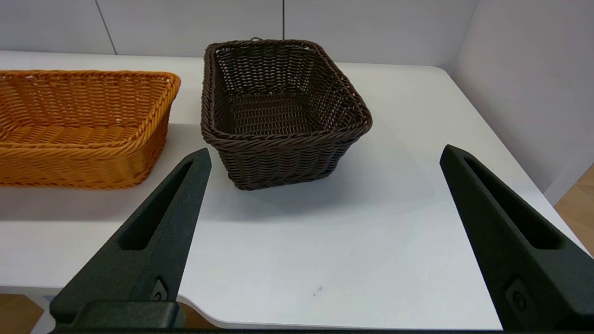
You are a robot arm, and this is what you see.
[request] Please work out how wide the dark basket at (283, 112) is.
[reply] I'd put it at 19.8 cm.
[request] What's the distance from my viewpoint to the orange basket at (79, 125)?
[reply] Roughly 47.5 cm from the viewpoint.
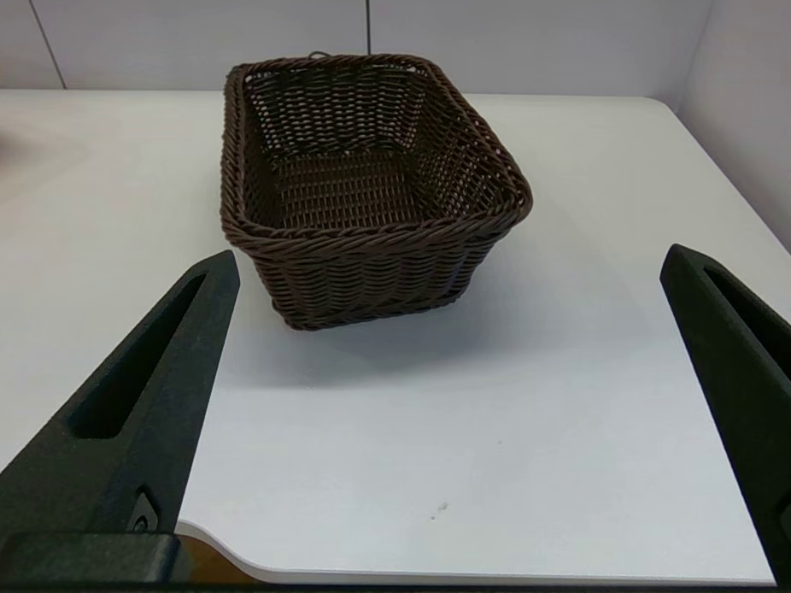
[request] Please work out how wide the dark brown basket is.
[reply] I'd put it at 20.0 cm.
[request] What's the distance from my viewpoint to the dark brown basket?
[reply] Roughly 53.7 cm from the viewpoint.
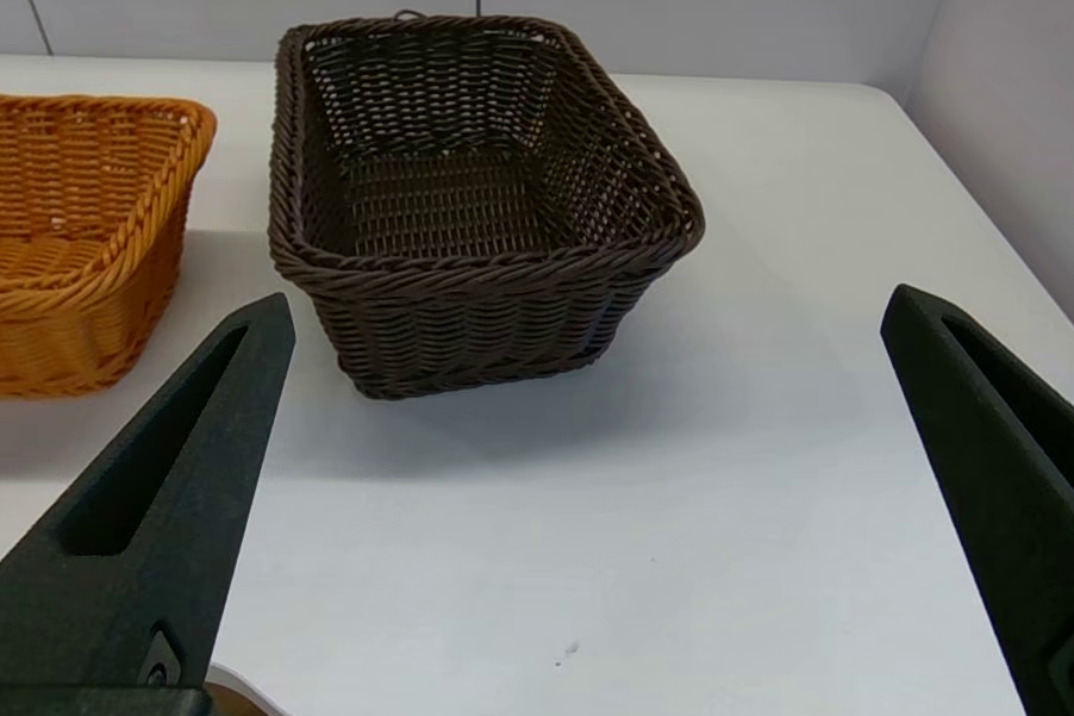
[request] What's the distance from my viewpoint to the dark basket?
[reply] Roughly 53.8 cm from the viewpoint.
